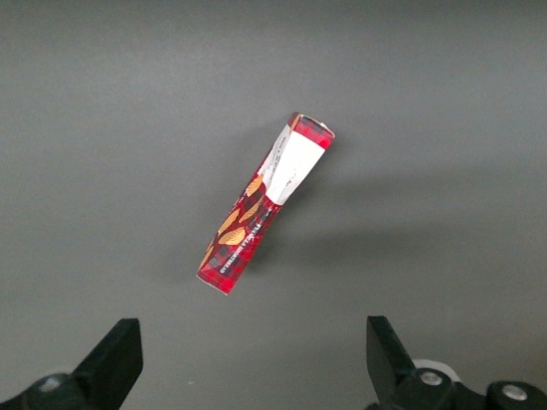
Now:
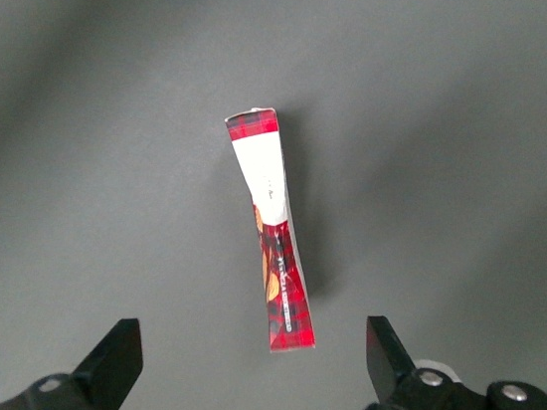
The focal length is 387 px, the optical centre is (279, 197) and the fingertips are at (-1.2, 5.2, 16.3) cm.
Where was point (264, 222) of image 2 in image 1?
[267, 195]
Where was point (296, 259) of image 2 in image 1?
[263, 233]
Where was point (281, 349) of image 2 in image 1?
[204, 280]
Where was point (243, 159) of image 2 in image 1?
[290, 147]
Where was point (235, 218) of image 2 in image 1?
[235, 169]
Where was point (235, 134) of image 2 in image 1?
[299, 129]
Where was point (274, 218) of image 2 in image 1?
[277, 198]
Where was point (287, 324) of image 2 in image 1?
[224, 267]
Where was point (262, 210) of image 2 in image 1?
[272, 187]
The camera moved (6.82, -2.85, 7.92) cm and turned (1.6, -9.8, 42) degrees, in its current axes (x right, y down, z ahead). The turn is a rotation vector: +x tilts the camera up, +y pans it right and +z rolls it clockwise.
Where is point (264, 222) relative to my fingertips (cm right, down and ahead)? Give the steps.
Same point in image 1: (267, 195)
Lens distortion: small
With the camera's turn undone = (267, 195) rotated by (-1.6, 9.8, -42) degrees = (333, 190)
Parallax in x = 333 - 264 = 69 px
Pixels from centre = 333 - 279 = 54 px
Depth = (focal length * move right - pixels from centre * move ahead) / parallax = (387 * 6.82 - 54 * 7.92) / 69 = (2639.34 - 427.68) / 69 = 2211.66 / 69 = 32.1 cm
Right of the camera = (x - centre x) * depth / focal length = (264 - 279) * 32.1 / 387 = -1.2 cm
Down from the camera = (y - centre y) * depth / focal length = (222 - 197) * 32.1 / 387 = 2.1 cm
From the fingertips = (right, down, depth) - fingertips = (-1.2, 2.1, 32.1) - (-1.2, 5.2, 16.3) = (0.0, -3.1, 15.8) cm
Would the fingertips close on that exact spot? no
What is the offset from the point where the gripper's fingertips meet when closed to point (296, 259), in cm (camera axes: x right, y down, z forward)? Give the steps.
Same point in image 1: (263, 233)
Lens distortion: small
With the camera's turn undone = (263, 233) rotated by (-1.6, 9.8, -42) degrees = (356, 222)
Parallax in x = 356 - 296 = 60 px
Pixels from centre = 356 - 279 = 77 px
Depth = (focal length * move right - pixels from centre * move ahead) / parallax = (387 * 6.82 - 77 * 7.92) / 60 = (2639.34 - 609.84) / 60 = 2029.5 / 60 = 33.8 cm
Right of the camera = (x - centre x) * depth / focal length = (296 - 279) * 33.8 / 387 = 1.5 cm
Down from the camera = (y - centre y) * depth / focal length = (259 - 197) * 33.8 / 387 = 5.4 cm
From the fingertips = (right, down, depth) - fingertips = (1.5, 5.4, 33.8) - (-1.2, 5.2, 16.3) = (2.7, 0.2, 17.5) cm
Would the fingertips close on that exact spot? no
